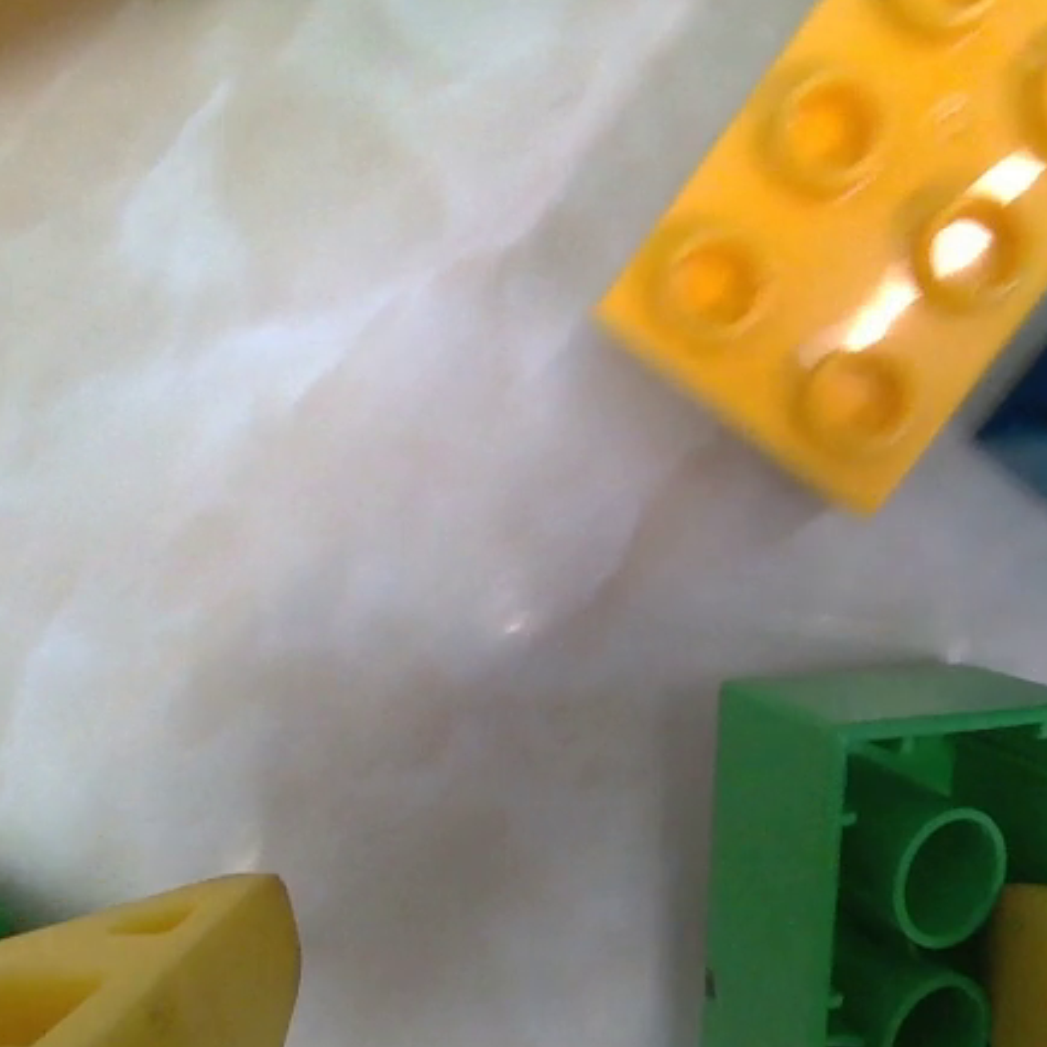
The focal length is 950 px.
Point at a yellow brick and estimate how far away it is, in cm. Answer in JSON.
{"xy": [930, 152], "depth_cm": 8.2}
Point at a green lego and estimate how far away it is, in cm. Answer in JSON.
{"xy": [882, 797], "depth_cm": 8.9}
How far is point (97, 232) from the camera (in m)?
0.103
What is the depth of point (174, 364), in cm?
10.4
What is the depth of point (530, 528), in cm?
10.6
